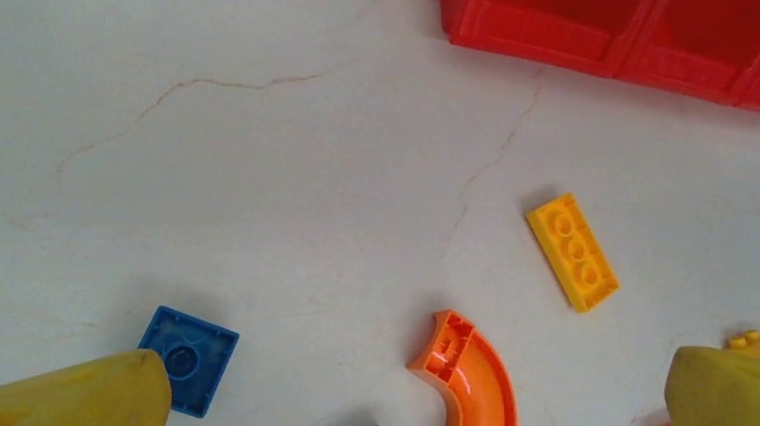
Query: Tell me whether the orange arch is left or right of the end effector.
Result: Right
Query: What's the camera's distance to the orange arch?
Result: 239 mm
